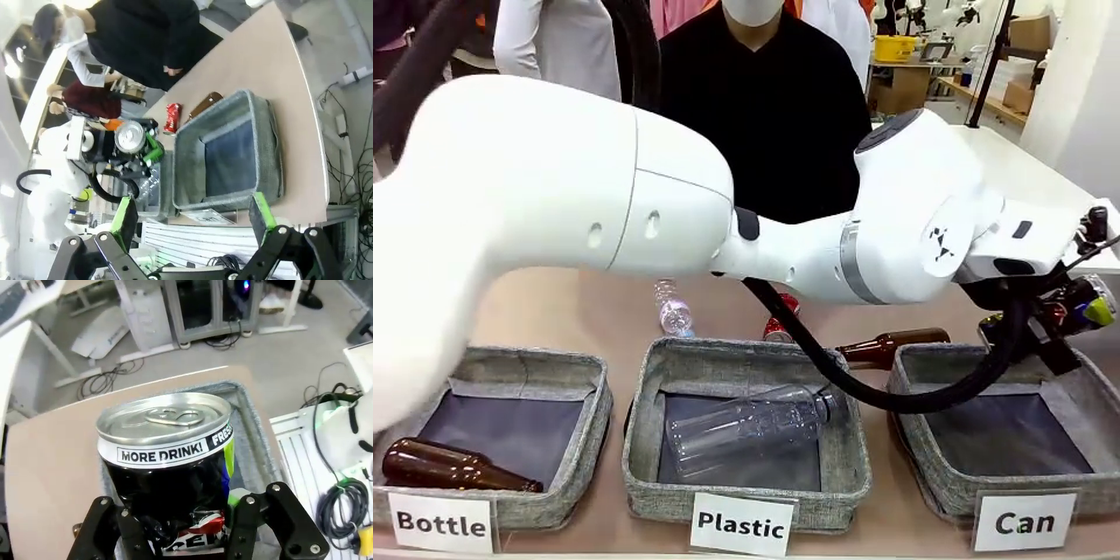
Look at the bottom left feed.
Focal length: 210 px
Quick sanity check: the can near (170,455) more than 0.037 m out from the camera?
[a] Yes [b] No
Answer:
[a]
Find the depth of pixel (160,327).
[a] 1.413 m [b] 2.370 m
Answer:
[a]
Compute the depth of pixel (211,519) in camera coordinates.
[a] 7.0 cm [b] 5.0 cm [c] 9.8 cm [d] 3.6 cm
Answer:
[c]
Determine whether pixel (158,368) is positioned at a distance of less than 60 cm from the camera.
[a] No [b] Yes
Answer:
[a]
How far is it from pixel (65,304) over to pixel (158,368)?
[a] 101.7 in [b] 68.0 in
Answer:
[b]
